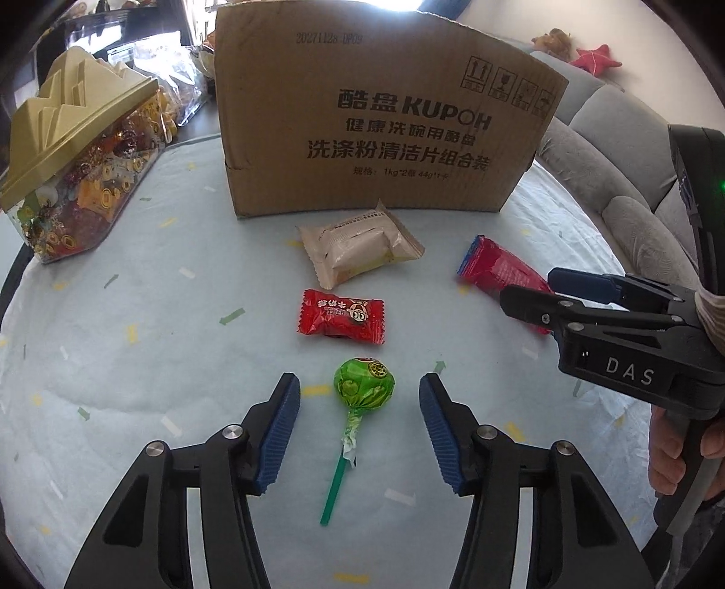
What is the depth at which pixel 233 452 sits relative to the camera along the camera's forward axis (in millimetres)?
67

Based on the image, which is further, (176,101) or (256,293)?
(176,101)

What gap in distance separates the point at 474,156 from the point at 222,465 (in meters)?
0.222

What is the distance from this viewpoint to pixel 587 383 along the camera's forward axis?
144 millimetres

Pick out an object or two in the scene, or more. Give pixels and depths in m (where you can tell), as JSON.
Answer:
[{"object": "red candy", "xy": [342, 317], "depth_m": 0.135}, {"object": "green lollipop", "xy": [363, 387], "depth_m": 0.109}, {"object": "pale blue tablecloth", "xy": [135, 362], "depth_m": 0.116}, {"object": "candy jar", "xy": [76, 153]}, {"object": "cardboard box", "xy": [385, 118], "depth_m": 0.136}, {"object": "beige packet", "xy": [360, 250], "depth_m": 0.148}]

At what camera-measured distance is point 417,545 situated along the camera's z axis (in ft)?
0.295

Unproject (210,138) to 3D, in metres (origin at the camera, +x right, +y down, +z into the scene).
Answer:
(-0.179, -0.205, 0.256)

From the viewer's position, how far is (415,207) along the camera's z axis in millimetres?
211

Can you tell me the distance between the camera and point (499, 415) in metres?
0.129

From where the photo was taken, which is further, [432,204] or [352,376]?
[432,204]

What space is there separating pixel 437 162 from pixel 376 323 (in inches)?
4.79

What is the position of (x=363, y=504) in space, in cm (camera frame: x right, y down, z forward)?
(0.2, 8.6, 10.0)

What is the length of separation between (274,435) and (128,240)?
19.8cm

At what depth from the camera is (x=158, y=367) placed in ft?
0.388

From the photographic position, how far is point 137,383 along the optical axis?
0.111m

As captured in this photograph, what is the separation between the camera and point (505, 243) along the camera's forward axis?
0.678 ft

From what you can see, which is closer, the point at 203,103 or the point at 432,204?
the point at 432,204

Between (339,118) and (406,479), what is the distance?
0.189 metres
